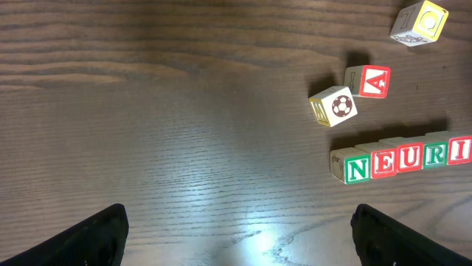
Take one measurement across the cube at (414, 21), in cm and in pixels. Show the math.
Real size ≈ 4.3 cm
Endpoints: (398, 14), (440, 33)
Size in pixels = √((440 − 398)² + (33 − 14)²) = 46 px
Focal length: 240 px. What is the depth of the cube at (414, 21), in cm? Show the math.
Depth = focal length × real size / size in pixels = 240 × 4.3 / 46 = 22.4 cm
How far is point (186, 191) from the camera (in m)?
0.258
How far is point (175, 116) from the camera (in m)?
0.243
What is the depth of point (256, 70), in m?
0.246
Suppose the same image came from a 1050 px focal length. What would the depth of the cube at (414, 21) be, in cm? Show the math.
Depth = focal length × real size / size in pixels = 1050 × 4.3 / 46 = 98.2 cm
